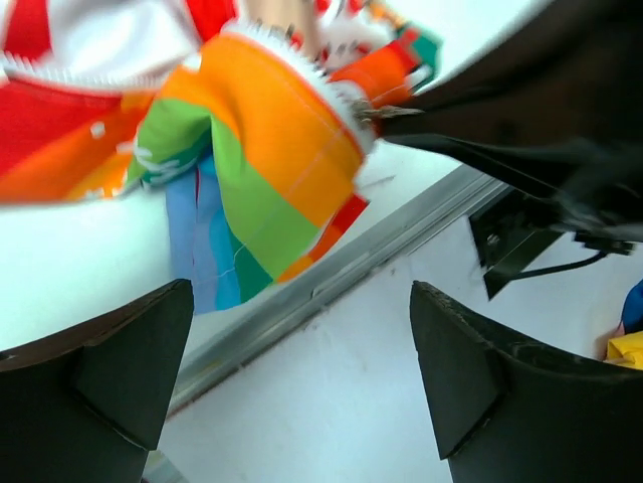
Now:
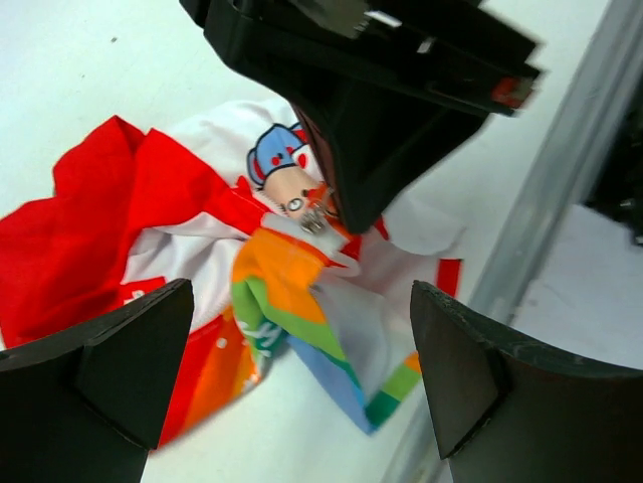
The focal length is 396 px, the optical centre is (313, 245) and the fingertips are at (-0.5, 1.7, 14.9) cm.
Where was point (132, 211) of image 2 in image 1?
out of view
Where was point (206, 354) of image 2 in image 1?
[69, 129]
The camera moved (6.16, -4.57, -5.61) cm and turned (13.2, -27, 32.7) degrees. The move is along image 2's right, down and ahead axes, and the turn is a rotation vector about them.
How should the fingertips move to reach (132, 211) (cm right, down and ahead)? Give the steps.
Match in image 1: out of view, so can't triangulate
Estimated depth: about 34.2 cm
Right of the camera: about -15.8 cm
Down from the camera: about -2.9 cm
Offset = (right, down, depth) - fingertips = (-15.8, -2.9, 34.2) - (-0.5, 1.7, 14.9) = (-15.3, -4.6, 19.3) cm
Would the fingertips close on that exact spot? no
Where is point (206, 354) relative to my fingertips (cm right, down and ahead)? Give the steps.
Match in image 1: (69, 129)
Lens distortion: small
With the camera's turn undone = (69, 129) rotated by (-13.2, 27, -32.7) degrees = (279, 308)
Disparity in x = 279 - 206 = 73 px
Pixels from centre = 279 - 313 = -34 px
Depth = (focal length * move right - pixels from centre * move ahead) / disparity = (396 * 6.16 - (-34) * (-5.61)) / 73 = (2439.36 - 190.74) / 73 = 2248.62 / 73 = 30.8 cm
Right of the camera = (x - centre x) * depth / focal length = (206 - 313) * 30.8 / 396 = -8.3 cm
Down from the camera = (y - centre y) * depth / focal length = (354 - 245) * 30.8 / 396 = 8.5 cm
Offset = (right, down, depth) - fingertips = (-8.3, 8.5, 30.8) - (-0.5, 1.7, 14.9) = (-7.8, 6.8, 15.9) cm
Would the fingertips close on that exact spot? no
